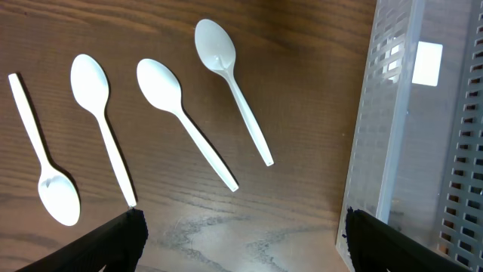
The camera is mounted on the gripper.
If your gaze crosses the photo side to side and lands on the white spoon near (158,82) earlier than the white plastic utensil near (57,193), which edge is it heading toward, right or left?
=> left
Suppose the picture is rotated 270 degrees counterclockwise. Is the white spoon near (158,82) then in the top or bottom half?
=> top
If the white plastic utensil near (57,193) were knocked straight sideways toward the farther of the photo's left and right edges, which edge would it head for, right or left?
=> right
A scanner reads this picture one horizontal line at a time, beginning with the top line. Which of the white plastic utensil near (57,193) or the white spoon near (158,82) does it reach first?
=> the white spoon
